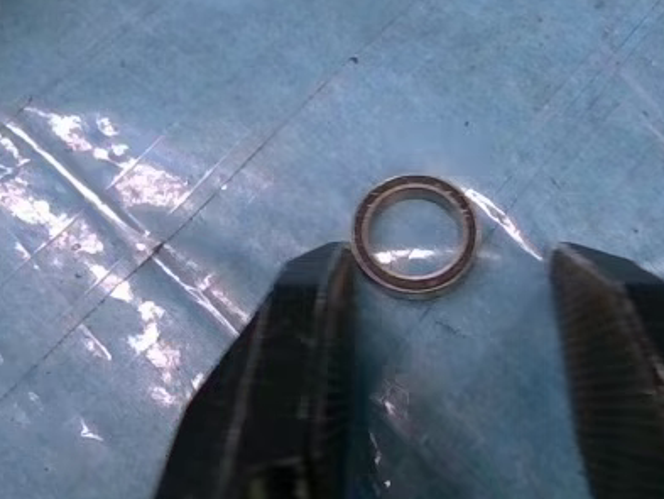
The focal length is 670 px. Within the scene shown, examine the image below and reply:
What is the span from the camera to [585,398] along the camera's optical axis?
0.081 m

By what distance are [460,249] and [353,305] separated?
0.020m

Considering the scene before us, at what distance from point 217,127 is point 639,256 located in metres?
0.073

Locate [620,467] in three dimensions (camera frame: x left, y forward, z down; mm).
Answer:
(-31, 71, 24)

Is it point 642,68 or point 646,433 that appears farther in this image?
point 642,68

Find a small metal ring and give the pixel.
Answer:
[419, 237]

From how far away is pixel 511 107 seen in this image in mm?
112

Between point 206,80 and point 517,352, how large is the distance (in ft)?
0.230

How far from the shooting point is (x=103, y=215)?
11.1 centimetres

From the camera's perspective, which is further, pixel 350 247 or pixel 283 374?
pixel 350 247

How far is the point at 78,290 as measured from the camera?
107 mm

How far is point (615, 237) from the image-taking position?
104 millimetres

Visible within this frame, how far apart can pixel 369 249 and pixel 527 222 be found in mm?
26

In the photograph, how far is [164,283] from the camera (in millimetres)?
106

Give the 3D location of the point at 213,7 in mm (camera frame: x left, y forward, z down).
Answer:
(22, 125, -45)

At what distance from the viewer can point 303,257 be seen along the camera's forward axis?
9.0cm

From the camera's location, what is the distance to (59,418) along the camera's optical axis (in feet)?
0.329
